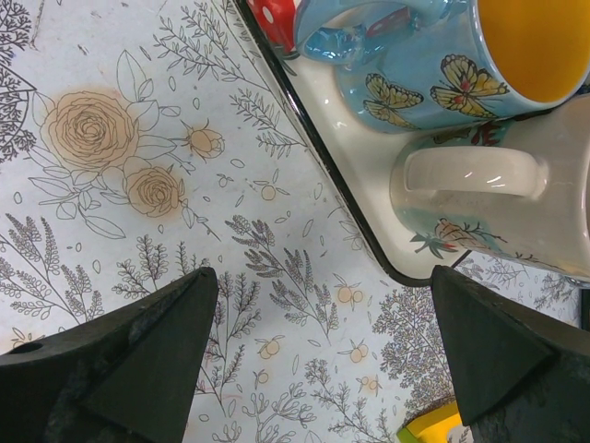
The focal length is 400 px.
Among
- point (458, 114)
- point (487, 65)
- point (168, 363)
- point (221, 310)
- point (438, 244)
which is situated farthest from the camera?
point (438, 244)

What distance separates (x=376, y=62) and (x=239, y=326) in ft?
0.562

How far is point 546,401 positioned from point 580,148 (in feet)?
0.400

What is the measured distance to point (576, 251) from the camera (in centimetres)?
15.8

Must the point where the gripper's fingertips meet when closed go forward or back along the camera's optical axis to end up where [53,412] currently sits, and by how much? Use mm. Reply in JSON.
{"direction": "back", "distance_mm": 84}

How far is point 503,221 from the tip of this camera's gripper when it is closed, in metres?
0.100

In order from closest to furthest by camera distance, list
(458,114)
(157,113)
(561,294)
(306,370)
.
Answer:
(458,114), (157,113), (306,370), (561,294)

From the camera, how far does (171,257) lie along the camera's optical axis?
0.229 meters

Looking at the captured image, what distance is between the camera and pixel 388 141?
0.271 metres

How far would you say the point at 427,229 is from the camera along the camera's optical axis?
0.260 m

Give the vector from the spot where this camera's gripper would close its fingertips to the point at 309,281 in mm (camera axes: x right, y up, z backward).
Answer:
(-1, -19, -115)

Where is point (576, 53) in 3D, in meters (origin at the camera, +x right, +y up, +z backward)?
(0.136, 0.081, -0.181)

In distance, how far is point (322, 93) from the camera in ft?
0.819

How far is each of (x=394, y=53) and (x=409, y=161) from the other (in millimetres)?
55

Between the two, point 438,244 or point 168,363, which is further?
point 438,244

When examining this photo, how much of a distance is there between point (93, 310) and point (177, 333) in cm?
12.7

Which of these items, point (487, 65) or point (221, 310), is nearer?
point (487, 65)

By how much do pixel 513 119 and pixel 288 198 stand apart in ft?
0.440

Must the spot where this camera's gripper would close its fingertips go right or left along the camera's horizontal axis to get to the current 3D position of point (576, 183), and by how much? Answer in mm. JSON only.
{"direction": "right", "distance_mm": 101}

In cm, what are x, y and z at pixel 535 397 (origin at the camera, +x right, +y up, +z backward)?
(4.6, -3.4, -7.2)

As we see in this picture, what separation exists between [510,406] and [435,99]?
0.147 m

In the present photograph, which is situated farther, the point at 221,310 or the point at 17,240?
the point at 221,310

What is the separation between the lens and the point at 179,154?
0.225 meters

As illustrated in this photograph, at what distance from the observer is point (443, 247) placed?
0.294 meters

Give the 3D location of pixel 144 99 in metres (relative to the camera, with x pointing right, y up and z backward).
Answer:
(-0.079, 0.064, -0.216)

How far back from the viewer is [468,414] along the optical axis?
0.108 m

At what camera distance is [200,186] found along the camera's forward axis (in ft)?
0.759
